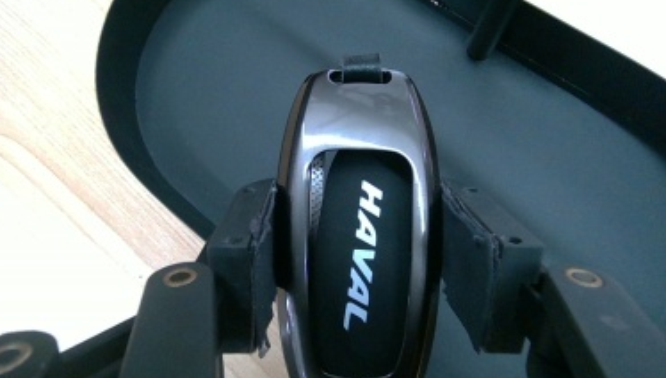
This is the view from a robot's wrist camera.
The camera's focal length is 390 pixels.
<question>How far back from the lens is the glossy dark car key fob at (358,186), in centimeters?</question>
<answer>8.5 centimetres</answer>
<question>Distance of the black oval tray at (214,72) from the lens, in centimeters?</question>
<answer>19.8 centimetres</answer>
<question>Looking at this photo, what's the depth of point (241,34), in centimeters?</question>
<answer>19.9 centimetres</answer>
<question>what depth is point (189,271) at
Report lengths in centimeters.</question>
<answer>6.6 centimetres</answer>
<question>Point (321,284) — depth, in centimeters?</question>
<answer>8.4 centimetres</answer>
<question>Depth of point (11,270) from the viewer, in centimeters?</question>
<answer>19.3 centimetres</answer>
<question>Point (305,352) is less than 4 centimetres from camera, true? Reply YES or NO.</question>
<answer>NO</answer>
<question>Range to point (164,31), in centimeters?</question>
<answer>20.4 centimetres</answer>
